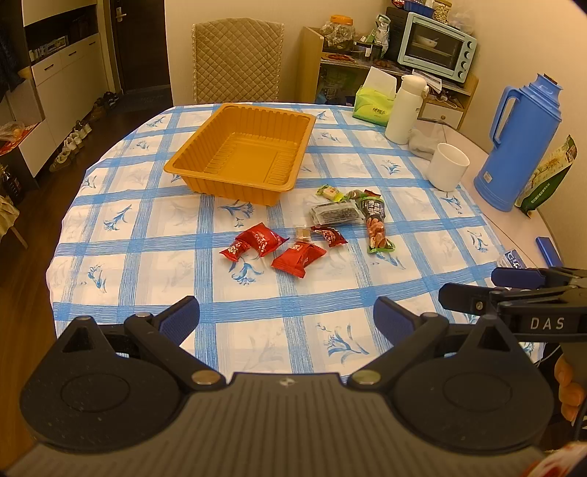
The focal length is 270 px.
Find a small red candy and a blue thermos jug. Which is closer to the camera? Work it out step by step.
Small red candy: at (259, 237), depth ≈ 37.4 cm
Blue thermos jug: at (496, 176), depth ≈ 50.2 cm
Comparison: 37.4 < 50.2
Answer: small red candy
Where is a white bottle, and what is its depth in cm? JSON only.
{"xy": [412, 91], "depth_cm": 53.6}
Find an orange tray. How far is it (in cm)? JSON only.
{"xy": [245, 153], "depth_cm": 55.2}
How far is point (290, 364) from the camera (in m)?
0.29
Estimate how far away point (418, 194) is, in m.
0.52
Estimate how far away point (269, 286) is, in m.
0.36
